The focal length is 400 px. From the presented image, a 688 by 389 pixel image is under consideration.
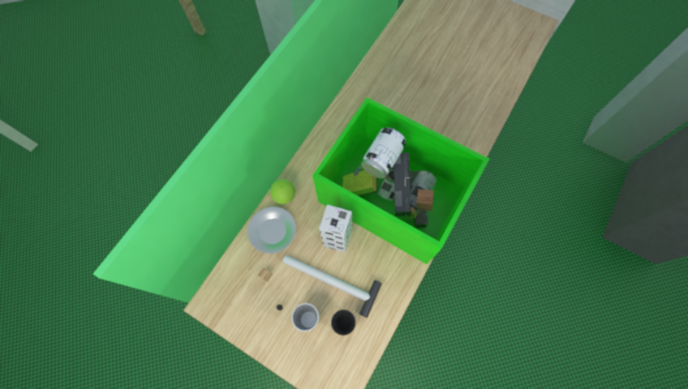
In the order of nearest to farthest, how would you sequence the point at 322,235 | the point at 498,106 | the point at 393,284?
the point at 322,235 < the point at 393,284 < the point at 498,106

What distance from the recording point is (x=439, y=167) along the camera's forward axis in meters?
1.304

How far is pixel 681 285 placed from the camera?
196.7cm

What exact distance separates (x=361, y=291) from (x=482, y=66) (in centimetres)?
95.1

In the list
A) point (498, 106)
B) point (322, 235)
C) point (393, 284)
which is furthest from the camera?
point (498, 106)

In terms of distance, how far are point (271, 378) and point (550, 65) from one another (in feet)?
7.689

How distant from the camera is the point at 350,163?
1376 millimetres

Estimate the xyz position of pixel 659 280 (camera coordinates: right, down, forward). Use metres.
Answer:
(1.542, 0.423, 1.977)

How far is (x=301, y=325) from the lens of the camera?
117.0 centimetres

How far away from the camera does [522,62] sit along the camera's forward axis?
1.514 m

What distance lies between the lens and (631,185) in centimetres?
204.5

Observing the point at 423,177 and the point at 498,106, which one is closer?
the point at 423,177

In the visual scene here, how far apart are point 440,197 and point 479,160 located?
221mm

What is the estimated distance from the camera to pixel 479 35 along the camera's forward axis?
1563 millimetres

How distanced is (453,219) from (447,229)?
3.4cm

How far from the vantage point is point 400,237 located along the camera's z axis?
1.165 m

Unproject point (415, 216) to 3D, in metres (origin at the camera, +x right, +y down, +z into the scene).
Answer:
(0.214, 0.067, 1.207)

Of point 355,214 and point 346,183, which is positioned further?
point 346,183

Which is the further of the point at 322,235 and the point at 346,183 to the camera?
the point at 346,183

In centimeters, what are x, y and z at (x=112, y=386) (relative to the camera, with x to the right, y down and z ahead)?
(-106.2, 88.3, 185.3)

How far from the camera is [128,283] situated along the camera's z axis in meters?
1.108

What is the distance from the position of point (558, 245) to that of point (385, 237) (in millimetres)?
1255

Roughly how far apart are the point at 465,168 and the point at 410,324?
3.261 ft
